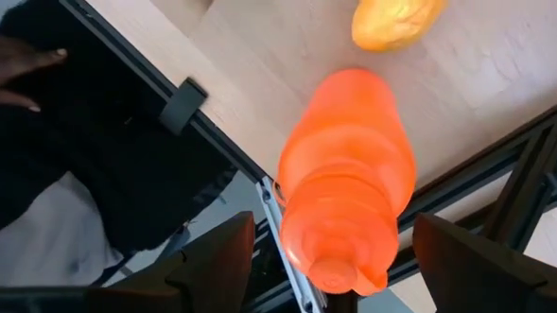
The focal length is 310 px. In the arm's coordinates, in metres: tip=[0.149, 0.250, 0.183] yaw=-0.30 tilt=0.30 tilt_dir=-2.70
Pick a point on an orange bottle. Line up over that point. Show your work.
Orange bottle: pixel (343, 189)
Where the gripper would land: (332, 222)
Offset right in the picture ≈ 0.003 m
Offset up in the picture ≈ 0.007 m
Picture right, in the arm's axes = (cos(yaw), sin(yaw)) = (cos(-0.30), sin(-0.30)) = (0.955, -0.296)
Picture up, in the arm's axes = (-sin(yaw), cos(yaw)) = (0.296, 0.955)
Move = offset right * picture right + offset up * picture up = 0.003 * (0.955, -0.296) + 0.007 * (0.296, 0.955) = (0.005, 0.006) m
New position = tip + move = (0.149, 0.250) + (0.005, 0.006) = (0.154, 0.256) m
Distance to move = sqrt(0.005^2 + 0.006^2) = 0.008 m
Lined up before the move (within 0.02 m)? 0.008 < 0.02, so yes
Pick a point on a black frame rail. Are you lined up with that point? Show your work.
Black frame rail: pixel (226, 145)
Where the gripper would land: (332, 222)
Offset right in the picture ≈ -0.127 m
Offset up in the picture ≈ -0.069 m (measured parallel to the ground, though from here the point appears above the landing spot)
Picture right, in the arm's axes = (cos(yaw), sin(yaw)) = (cos(-0.30), sin(-0.30)) = (0.955, -0.296)
Picture up, in the arm's axes = (-sin(yaw), cos(yaw)) = (0.296, 0.955)
Move = offset right * picture right + offset up * picture up = -0.127 * (0.955, -0.296) + (-0.069) * (0.296, 0.955) = (-0.142, -0.028) m
New position = tip + move = (0.149, 0.250) + (-0.142, -0.028) = (0.007, 0.222) m
Distance to move = sqrt((-0.142)^2 + (-0.028)^2) = 0.145 m
Lined up (within 0.02 m)? 0.145 >= 0.02, so no
